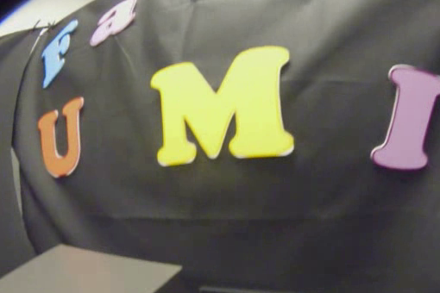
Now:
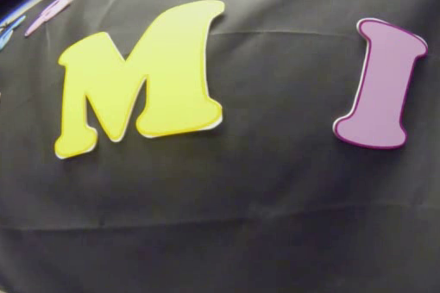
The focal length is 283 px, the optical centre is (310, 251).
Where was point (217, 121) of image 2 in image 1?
[290, 148]
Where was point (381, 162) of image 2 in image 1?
[408, 178]
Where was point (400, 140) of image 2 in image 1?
[423, 163]
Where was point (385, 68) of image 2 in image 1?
[411, 108]
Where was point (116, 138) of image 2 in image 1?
[212, 155]
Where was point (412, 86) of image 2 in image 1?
[433, 120]
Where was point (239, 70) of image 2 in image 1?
[303, 108]
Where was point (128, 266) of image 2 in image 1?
[212, 247]
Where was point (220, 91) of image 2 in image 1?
[291, 125]
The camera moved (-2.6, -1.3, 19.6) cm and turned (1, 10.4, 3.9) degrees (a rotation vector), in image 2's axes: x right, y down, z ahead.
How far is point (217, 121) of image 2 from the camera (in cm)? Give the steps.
Match in image 1: (290, 148)
Lens distortion: too large to triangulate
Depth by eye ≈ 38.5 cm
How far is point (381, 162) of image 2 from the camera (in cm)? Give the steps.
Match in image 1: (408, 178)
Lens distortion: too large to triangulate
Depth by eye ≈ 50.4 cm
